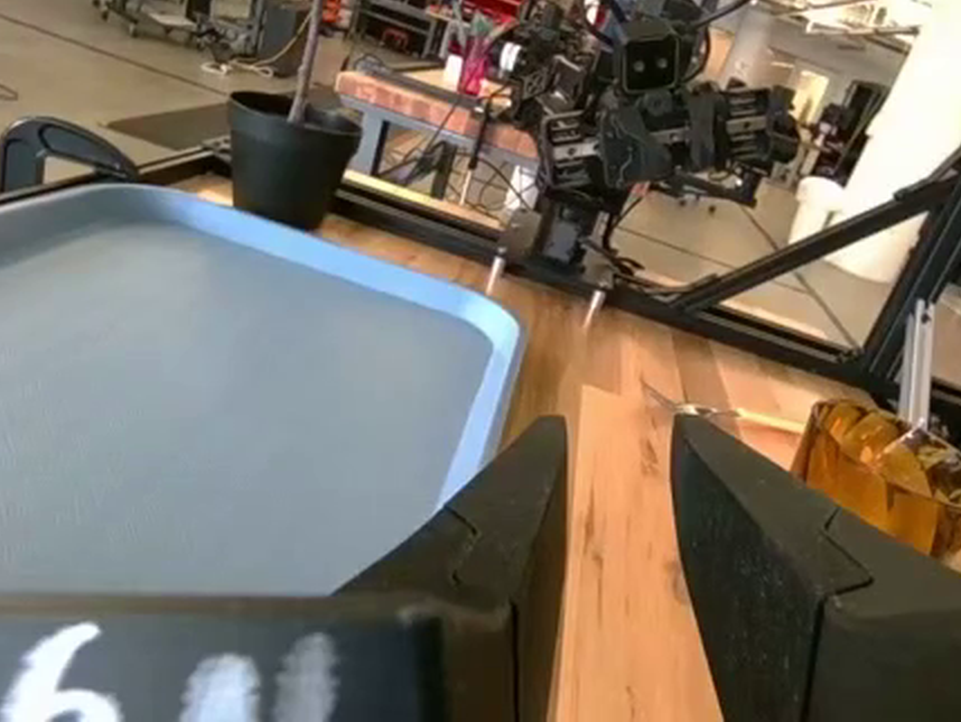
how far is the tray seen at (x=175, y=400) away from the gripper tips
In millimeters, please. 348 millimeters.
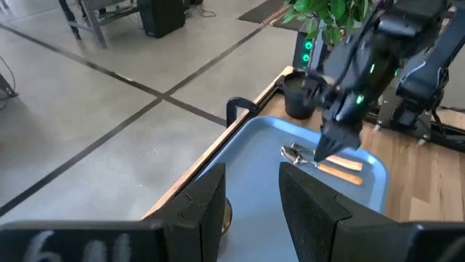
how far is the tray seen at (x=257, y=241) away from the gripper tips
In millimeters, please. 375 millimeters.
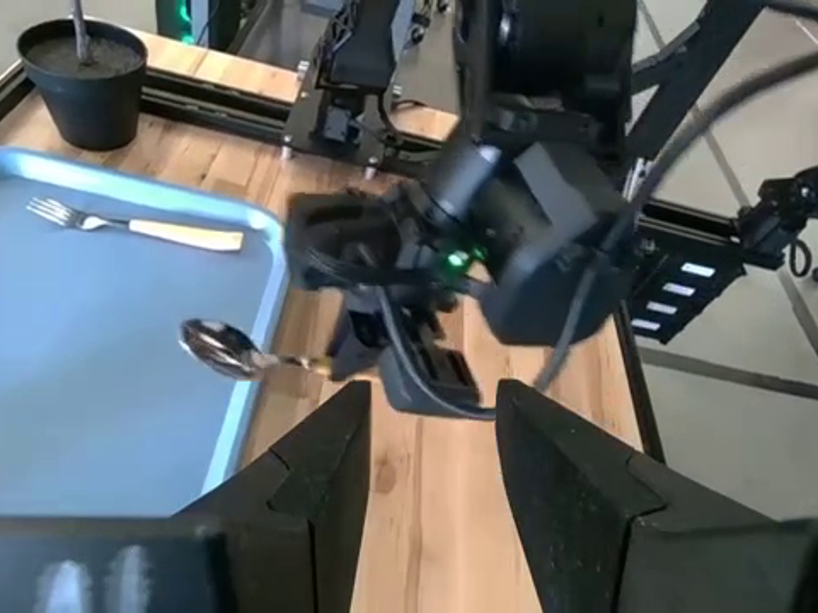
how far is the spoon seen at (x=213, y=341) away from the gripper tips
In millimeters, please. 266 millimeters.
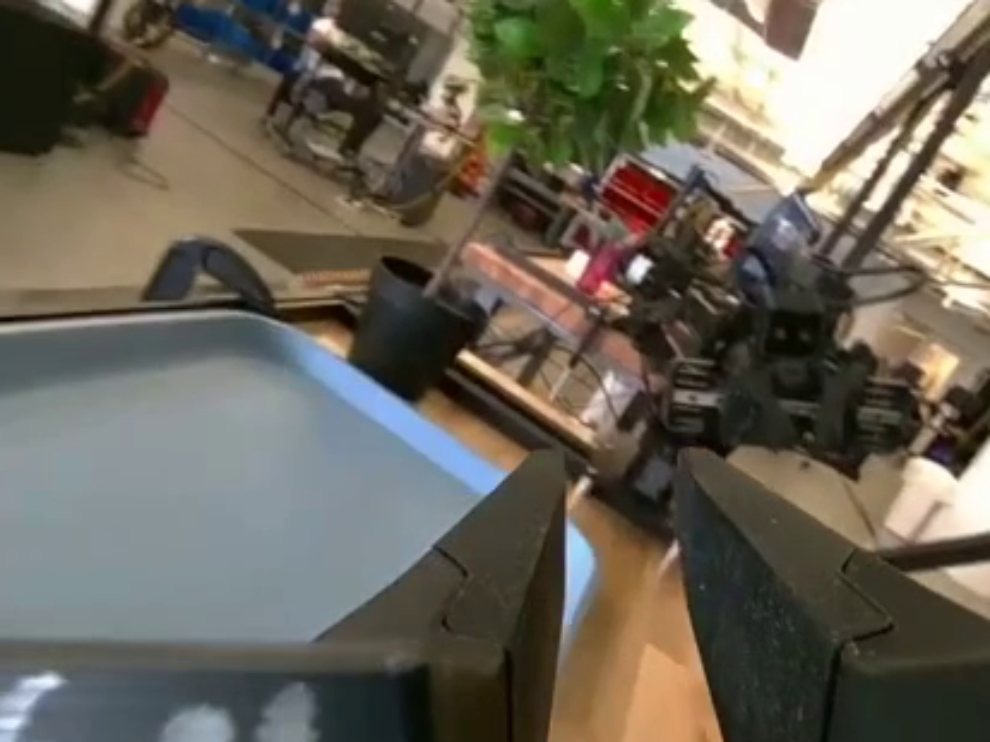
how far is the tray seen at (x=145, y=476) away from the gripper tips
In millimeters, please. 384 millimeters.
